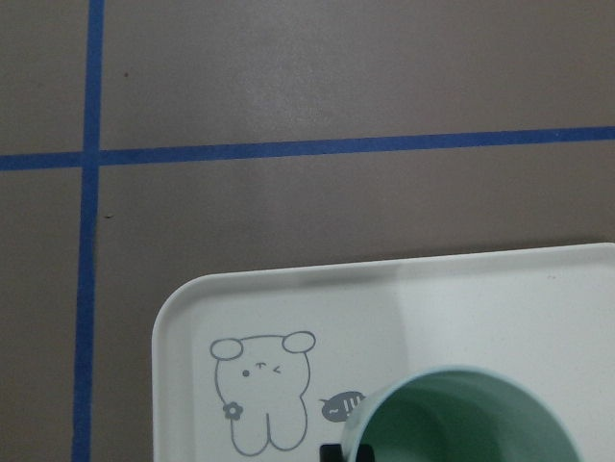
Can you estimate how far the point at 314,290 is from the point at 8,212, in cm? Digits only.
18.9
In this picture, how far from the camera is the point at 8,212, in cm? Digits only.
26.5
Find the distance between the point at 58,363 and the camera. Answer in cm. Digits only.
24.8
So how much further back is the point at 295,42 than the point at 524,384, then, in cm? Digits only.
4.2
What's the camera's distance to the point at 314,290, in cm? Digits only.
26.5
